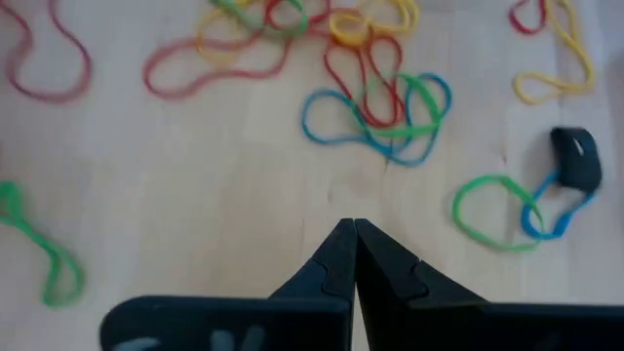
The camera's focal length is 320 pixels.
Report the depth value at point (390,263). Give it in cm.
It's about 7.2 centimetres away.
Tell me the distance from the viewpoint to point (328,94). Give it in cm.
The camera is 21.8 centimetres from point (328,94).
Estimate how far from the lens point (495,224) is. Give it in cm.
The depth is 21.5 centimetres.
Estimate how far from the lens point (395,276) is. Give it in cm.
Estimated at 6.6 centimetres.
For the log: distance between point (495,224) and point (328,94)? Give it in cm.
That's roughly 14.6 centimetres.
